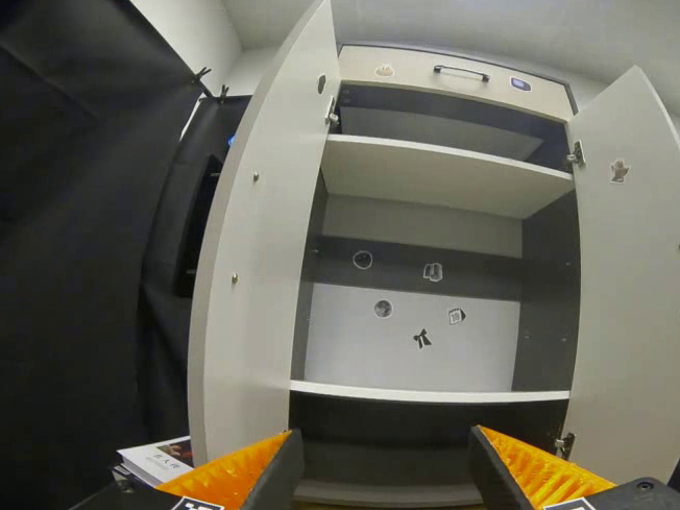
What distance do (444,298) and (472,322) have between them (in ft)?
0.28

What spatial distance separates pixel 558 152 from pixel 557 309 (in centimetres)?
34.4

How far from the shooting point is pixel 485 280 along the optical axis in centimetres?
66.6

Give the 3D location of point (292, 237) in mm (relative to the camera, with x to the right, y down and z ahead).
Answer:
(-58, -25, 404)

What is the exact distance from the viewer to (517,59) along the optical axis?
1.45 m

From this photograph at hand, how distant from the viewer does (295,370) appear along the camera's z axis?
52.4 cm

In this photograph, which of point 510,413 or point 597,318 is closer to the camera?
point 597,318

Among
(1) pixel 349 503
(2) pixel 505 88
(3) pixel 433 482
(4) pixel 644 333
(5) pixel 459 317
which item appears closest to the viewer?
(4) pixel 644 333

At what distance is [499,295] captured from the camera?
2.160 ft

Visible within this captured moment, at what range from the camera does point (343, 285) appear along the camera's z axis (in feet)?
2.25

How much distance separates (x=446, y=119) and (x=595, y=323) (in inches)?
20.35

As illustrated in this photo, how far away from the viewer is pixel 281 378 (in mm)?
384

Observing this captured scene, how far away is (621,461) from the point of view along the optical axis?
0.717ft

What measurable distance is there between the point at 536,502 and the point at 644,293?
0.38 metres

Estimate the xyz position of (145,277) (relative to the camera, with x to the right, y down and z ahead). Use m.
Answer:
(-0.553, 0.055, 0.824)

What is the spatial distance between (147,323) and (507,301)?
36.74 inches

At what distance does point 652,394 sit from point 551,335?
0.27 meters

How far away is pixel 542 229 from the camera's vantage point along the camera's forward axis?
0.58m

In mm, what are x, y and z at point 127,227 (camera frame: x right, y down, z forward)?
(-566, -97, 752)

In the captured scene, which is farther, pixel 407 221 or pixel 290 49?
pixel 407 221

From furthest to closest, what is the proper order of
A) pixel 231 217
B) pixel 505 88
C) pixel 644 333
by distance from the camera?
pixel 505 88 → pixel 644 333 → pixel 231 217

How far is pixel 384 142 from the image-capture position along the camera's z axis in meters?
0.52

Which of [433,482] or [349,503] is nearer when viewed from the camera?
[349,503]
